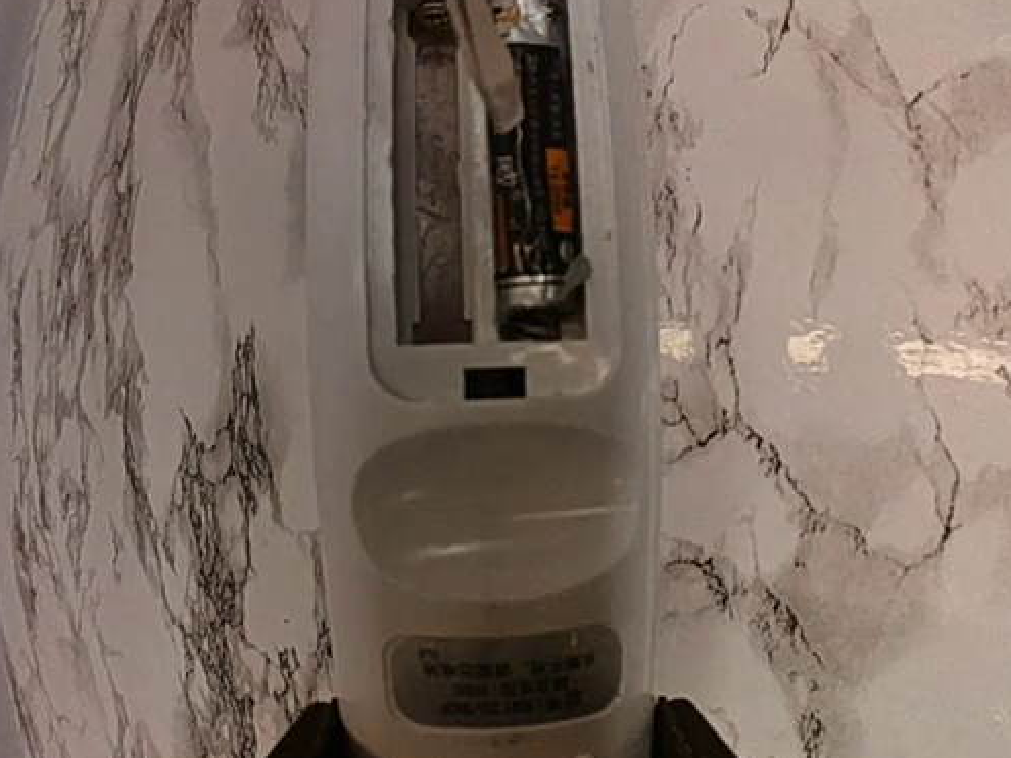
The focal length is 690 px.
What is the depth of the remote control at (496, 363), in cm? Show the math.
Real size ≈ 4.2 cm
Edge pixels: (310, 371), (657, 357)
Size in the image = √((657 - 310)² + (371 - 357)²) = 347 px
Depth = focal length · real size / size in the image = 690 · 4.2 / 347 = 8.4 cm
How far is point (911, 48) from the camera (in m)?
0.135
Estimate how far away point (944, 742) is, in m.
0.129
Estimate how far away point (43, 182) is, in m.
0.361
